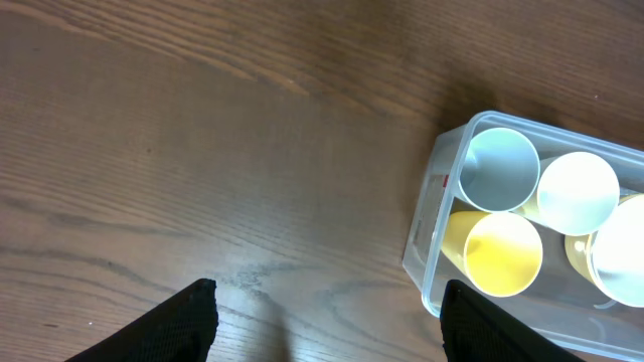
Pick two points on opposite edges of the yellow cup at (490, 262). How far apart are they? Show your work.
Actual size ≈ 7.3 cm
Endpoints: (489, 293), (494, 213)
Apparent size = √((494 - 489)² + (293 - 213)²) = 80 px
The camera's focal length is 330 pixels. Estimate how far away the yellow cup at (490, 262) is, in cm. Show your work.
Depth = focal length × actual size / apparent size = 330 × 7.3 / 80 = 30.1 cm
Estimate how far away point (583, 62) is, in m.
0.38
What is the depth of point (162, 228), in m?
0.35
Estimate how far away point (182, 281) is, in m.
0.36
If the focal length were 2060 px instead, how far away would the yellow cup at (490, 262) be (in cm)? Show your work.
Depth = focal length × actual size / apparent size = 2060 × 7.3 / 80 = 188.0 cm
